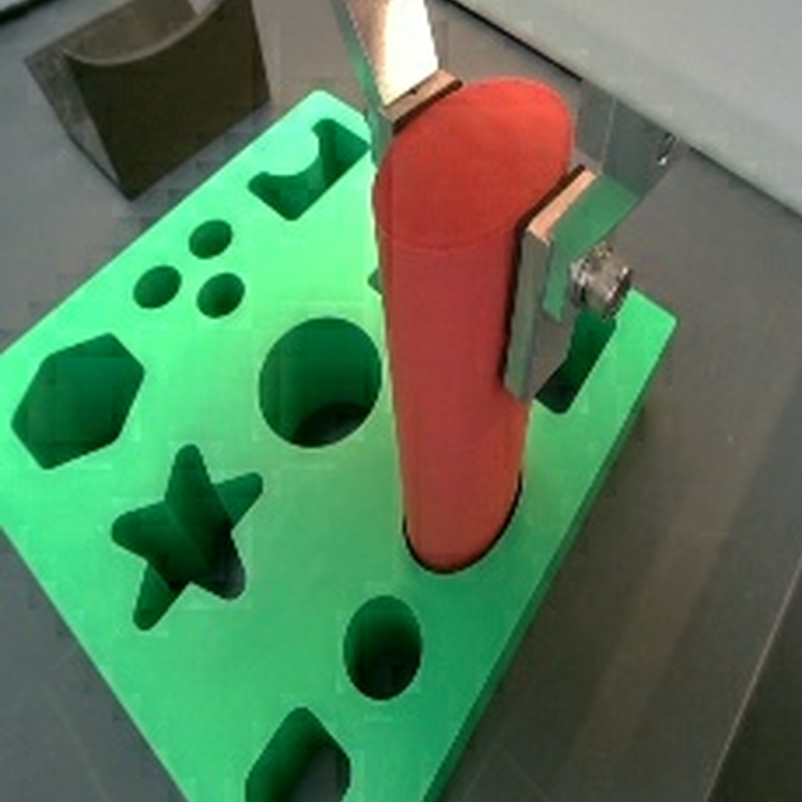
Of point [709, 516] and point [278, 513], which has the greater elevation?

point [278, 513]

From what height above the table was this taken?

approximately 0.236 meters

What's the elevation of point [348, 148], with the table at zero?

approximately 0.039 meters

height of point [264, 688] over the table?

approximately 0.050 meters

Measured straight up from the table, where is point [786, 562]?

approximately 0.000 meters

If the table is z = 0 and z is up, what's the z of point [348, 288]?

approximately 0.049 meters

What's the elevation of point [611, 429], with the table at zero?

approximately 0.049 meters

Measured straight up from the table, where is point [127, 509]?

approximately 0.050 meters

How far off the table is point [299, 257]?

approximately 0.050 meters

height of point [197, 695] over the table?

approximately 0.050 meters

